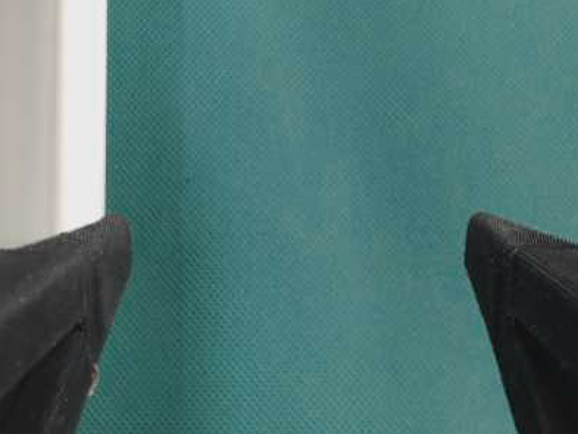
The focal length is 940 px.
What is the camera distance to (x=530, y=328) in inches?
5.26

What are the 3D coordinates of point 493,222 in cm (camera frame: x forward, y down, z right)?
(15.4, 0.1, 3.3)

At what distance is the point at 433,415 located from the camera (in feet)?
0.76

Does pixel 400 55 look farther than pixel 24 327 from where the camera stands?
Yes

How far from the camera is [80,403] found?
5.68 inches

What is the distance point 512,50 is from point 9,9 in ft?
0.43

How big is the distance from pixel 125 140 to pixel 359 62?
0.208 ft

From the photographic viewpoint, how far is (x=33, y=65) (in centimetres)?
23.8

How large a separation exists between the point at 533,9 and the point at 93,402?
0.15 meters

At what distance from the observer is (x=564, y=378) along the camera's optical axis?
5.32 inches

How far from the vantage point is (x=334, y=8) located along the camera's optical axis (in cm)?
24.3

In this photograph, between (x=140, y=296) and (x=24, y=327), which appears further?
(x=140, y=296)

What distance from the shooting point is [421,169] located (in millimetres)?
238

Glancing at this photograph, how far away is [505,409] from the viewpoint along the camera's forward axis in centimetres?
23.0

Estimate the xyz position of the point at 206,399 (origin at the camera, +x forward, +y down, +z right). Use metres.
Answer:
(0.231, 0.045, -0.020)

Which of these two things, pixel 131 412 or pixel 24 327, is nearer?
pixel 24 327

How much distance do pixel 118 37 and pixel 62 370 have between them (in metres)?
0.12

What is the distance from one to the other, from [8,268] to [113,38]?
125mm

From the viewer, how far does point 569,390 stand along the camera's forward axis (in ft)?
0.44

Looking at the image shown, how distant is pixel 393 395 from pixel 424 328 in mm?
18

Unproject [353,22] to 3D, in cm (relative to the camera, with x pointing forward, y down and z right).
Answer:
(24.3, -5.0, 1.7)
